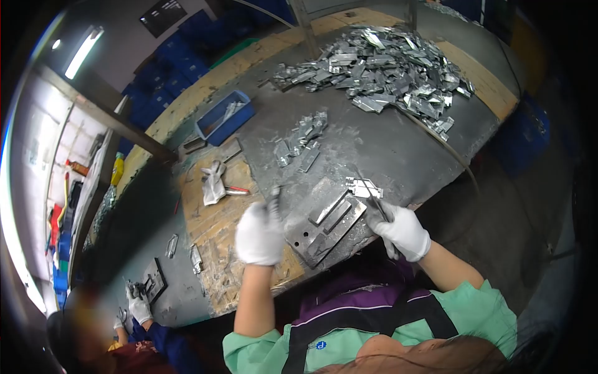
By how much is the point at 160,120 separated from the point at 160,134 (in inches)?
6.93

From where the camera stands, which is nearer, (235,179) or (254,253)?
(254,253)

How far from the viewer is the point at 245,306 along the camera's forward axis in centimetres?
29.9

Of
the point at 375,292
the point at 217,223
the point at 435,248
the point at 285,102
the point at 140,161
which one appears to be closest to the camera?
the point at 435,248

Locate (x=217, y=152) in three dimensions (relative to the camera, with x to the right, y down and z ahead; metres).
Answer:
(-0.255, -0.157, 0.596)

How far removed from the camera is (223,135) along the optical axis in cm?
59.3

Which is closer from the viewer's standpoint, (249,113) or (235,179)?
(235,179)

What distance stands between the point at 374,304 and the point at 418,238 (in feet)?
0.411

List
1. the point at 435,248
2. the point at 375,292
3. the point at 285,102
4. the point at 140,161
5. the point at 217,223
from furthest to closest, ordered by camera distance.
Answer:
the point at 140,161
the point at 285,102
the point at 217,223
the point at 375,292
the point at 435,248

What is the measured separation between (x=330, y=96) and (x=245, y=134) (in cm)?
29.7

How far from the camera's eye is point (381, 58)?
0.411 meters

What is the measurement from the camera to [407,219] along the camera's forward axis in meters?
0.268

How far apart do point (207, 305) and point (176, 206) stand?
1.183 ft

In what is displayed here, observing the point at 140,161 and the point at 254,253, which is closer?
the point at 254,253

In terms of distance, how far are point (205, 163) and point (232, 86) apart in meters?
0.399

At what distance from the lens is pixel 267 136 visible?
55.3 centimetres

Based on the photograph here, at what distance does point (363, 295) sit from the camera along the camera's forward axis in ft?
0.939

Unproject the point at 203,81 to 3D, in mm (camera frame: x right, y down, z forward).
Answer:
(-509, -667, 845)

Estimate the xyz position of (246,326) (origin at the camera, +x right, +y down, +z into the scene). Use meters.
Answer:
(-0.089, 0.237, 0.293)

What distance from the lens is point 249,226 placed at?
301 millimetres

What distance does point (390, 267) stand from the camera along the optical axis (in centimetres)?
42.1

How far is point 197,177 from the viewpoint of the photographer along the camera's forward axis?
60.0 cm

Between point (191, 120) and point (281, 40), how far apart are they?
0.617m
